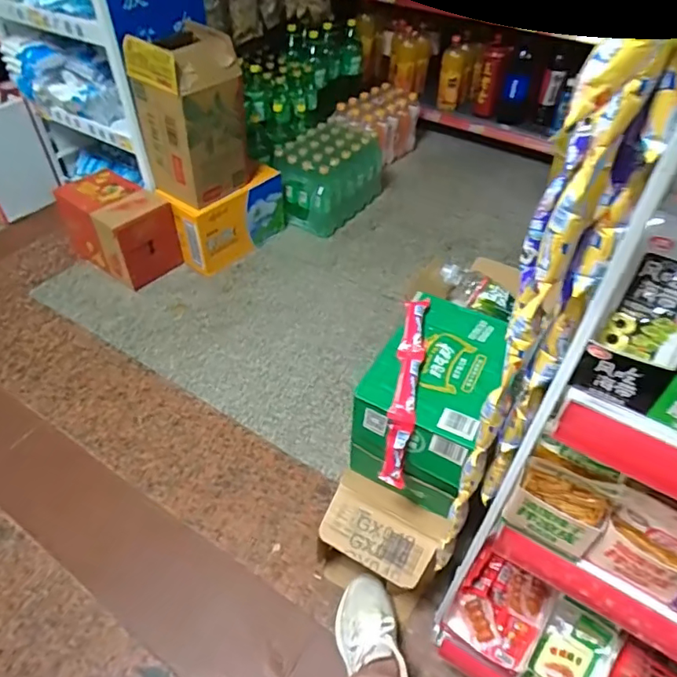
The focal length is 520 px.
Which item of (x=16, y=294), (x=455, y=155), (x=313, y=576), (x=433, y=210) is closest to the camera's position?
(x=313, y=576)

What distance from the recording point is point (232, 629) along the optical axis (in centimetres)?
93.0

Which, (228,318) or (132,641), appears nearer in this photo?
(132,641)

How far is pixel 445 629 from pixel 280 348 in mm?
778

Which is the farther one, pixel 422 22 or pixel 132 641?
pixel 422 22

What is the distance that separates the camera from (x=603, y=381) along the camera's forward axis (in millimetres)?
459

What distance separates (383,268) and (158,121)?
0.751m

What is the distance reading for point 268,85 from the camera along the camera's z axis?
1839 mm

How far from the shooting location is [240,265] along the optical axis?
162.8 cm

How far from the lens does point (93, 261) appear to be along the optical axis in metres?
1.607

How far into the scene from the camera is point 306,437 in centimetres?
119.8

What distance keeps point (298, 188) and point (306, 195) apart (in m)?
0.045

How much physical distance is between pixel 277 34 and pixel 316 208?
79.3 cm

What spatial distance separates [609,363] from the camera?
0.448 meters

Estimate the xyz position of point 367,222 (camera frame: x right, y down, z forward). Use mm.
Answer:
(98, -395, 1782)

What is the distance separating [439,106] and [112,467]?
5.836 feet

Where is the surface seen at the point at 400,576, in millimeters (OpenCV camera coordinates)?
(98, 379, 831)

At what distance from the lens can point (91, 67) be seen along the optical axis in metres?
1.523

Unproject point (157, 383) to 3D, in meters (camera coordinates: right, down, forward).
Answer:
(-0.457, 0.114, 1.317)

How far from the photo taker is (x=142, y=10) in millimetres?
1267

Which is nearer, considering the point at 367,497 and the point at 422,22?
the point at 367,497

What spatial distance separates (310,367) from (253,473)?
0.324 metres

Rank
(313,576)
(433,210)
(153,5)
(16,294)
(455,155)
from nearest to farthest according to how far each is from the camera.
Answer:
(313,576), (153,5), (16,294), (433,210), (455,155)
